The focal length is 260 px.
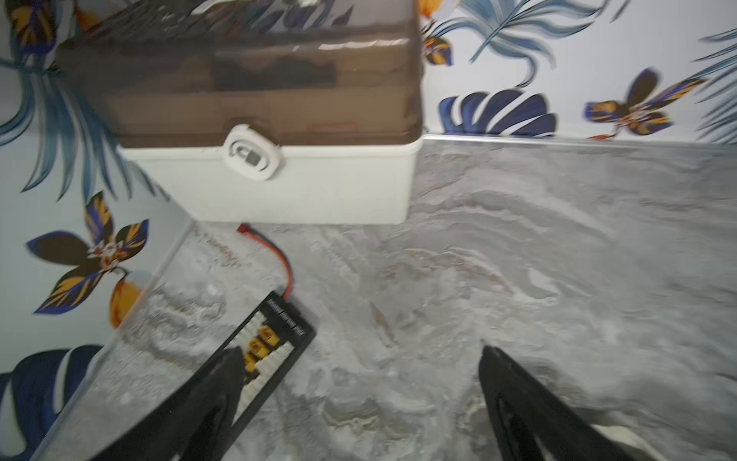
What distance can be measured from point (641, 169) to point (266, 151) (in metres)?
0.514

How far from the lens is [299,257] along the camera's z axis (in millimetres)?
336

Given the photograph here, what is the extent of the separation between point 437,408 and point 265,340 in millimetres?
174

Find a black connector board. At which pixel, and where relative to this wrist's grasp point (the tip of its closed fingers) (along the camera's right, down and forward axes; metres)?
(279,339), offset (-0.085, 0.065, 0.167)

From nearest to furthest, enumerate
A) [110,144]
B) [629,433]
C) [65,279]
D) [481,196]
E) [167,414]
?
[167,414] → [629,433] → [65,279] → [110,144] → [481,196]

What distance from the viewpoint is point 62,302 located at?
25.9cm

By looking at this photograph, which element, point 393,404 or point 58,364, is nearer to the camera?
point 393,404

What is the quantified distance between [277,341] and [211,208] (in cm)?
20.0

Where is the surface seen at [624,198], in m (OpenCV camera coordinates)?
(0.353, -0.024, 0.348)

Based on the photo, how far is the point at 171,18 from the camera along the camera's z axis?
259 millimetres

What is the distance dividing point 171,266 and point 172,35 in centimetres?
26.2

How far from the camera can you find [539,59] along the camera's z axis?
0.368 meters

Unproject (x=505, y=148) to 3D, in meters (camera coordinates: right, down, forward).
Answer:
(0.234, -0.106, 0.423)

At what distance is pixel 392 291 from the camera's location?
0.299 meters

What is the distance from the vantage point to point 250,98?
0.739 feet

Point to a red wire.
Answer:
[285,265]

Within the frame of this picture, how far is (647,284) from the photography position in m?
0.281

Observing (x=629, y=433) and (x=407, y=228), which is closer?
(x=629, y=433)

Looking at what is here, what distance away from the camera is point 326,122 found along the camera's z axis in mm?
226
